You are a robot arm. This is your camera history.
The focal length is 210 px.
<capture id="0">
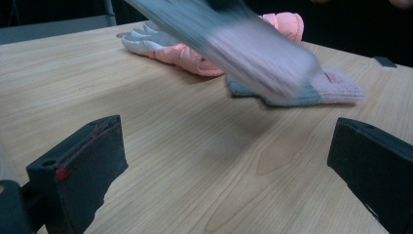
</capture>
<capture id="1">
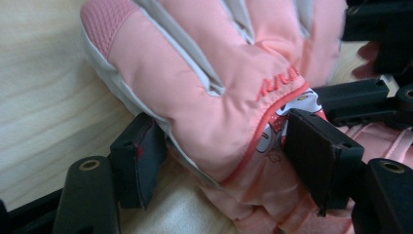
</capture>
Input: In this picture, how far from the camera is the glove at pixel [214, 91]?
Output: 3.3 in
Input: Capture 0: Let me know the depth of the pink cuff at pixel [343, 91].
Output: 9.5 in
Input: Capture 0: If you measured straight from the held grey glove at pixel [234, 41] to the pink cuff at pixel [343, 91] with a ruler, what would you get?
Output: 7.3 in
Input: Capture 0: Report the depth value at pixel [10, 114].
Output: 8.3 in
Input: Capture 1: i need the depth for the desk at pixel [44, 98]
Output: 3.9 in
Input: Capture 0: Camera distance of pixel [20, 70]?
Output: 11.4 in
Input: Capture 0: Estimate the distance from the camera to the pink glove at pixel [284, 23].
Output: 14.3 in
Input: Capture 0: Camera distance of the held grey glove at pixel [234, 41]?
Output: 4.8 in
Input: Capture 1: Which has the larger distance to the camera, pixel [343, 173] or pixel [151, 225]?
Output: Pixel [151, 225]
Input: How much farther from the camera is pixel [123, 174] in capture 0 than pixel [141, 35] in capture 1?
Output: 3.0 in
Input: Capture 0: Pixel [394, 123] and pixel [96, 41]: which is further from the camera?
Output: Pixel [96, 41]
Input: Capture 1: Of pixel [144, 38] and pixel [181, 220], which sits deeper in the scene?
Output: Pixel [181, 220]
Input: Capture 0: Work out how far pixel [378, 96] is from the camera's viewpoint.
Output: 10.6 in
